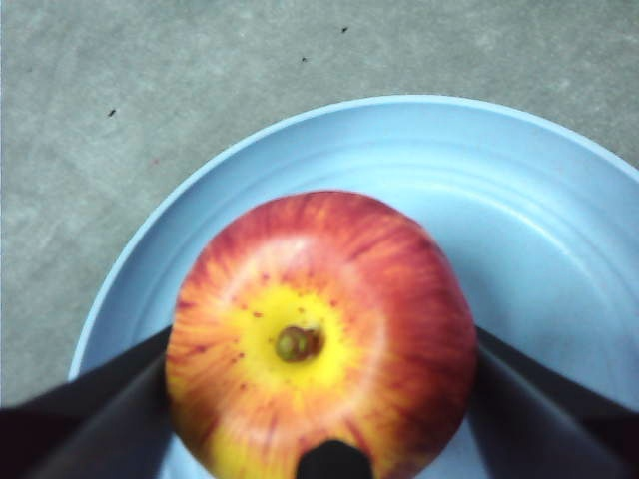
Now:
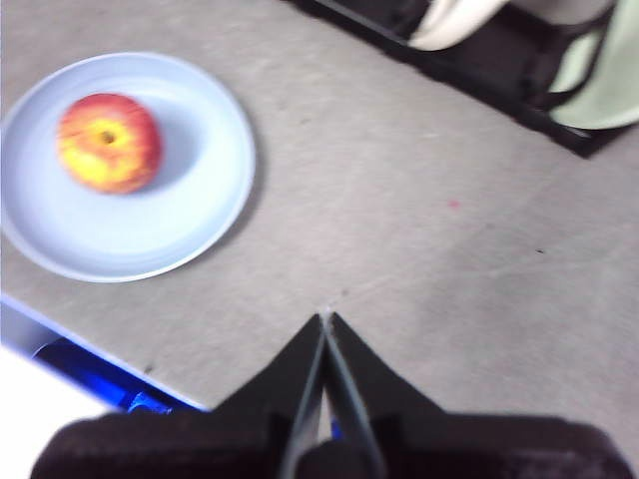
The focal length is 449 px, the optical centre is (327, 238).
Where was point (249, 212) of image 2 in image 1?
out of view
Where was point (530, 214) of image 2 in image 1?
out of view
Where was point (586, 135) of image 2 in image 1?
out of view
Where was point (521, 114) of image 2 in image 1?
out of view
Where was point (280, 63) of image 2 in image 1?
out of view
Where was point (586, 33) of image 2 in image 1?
out of view
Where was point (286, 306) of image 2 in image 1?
out of view
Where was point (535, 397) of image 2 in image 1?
out of view
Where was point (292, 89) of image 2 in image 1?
out of view
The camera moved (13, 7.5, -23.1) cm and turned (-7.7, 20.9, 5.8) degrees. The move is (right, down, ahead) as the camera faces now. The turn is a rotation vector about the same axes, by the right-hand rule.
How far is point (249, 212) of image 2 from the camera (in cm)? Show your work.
In image 1: out of view, so can't triangulate
Depth by eye ≈ 39.1 cm
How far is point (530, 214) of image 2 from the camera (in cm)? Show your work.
In image 1: out of view, so can't triangulate
Depth by eye ≈ 42.4 cm
